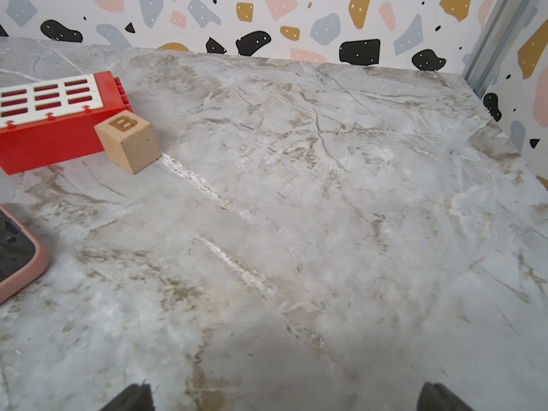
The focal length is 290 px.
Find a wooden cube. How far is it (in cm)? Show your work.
Pixel: (125, 134)
Opposite edges: (106, 153), (153, 129)
Apparent size = sqrt((153 - 106)**2 + (153 - 129)**2) = 53 px
Actual size ~ 4.1 cm
Depth = focal length * actual size / apparent size = 290 * 4.1 / 53 = 22.4 cm
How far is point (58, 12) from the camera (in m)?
0.359
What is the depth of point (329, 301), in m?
0.176
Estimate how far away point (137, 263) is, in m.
0.180
